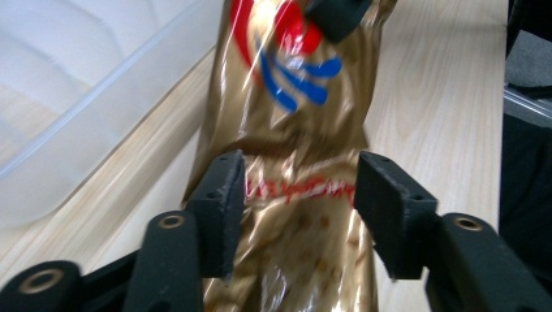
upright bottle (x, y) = Not in view
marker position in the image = Not found
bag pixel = <293, 130>
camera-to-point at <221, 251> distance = 0.07 m
